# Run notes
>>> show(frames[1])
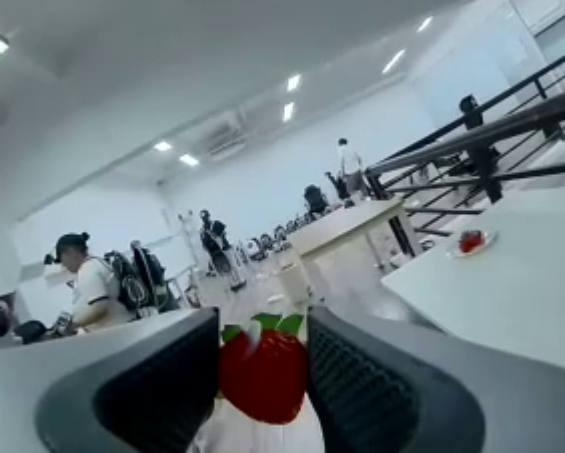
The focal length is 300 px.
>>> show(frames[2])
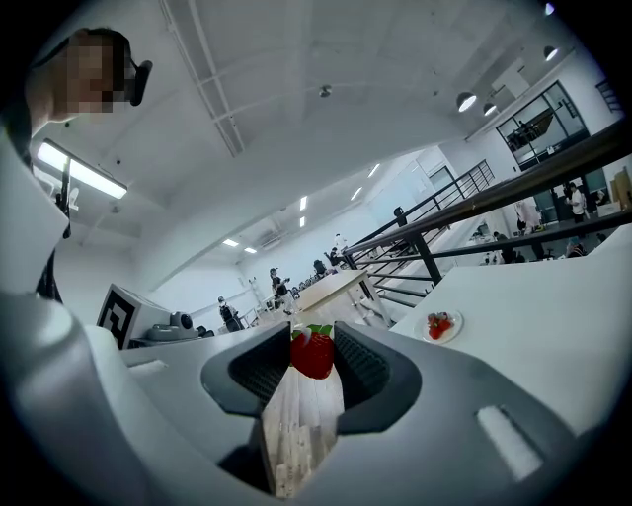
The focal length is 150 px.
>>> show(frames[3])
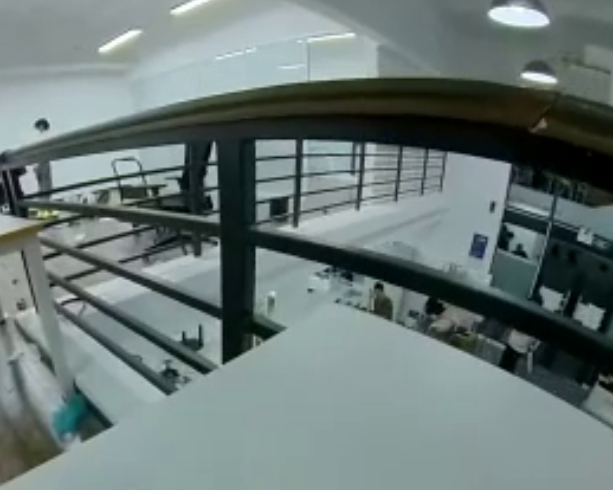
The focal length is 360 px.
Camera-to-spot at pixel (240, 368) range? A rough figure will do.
0.3 metres.
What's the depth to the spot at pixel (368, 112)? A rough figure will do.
0.5 metres.
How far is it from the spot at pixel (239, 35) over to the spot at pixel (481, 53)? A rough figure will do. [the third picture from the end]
5.0 metres.
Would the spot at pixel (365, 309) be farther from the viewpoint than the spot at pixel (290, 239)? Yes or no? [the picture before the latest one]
No.
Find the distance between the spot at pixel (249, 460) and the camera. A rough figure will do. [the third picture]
0.2 metres.
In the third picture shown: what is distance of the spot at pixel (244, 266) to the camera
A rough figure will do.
0.7 metres.
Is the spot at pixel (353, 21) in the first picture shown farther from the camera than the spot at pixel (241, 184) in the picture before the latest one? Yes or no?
Yes.
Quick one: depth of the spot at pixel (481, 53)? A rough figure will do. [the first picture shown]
4.6 metres.
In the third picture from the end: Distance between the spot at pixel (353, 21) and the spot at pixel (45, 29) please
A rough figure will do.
3.0 metres.
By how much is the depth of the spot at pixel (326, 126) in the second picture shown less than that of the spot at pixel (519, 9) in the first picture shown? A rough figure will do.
1.5 metres.
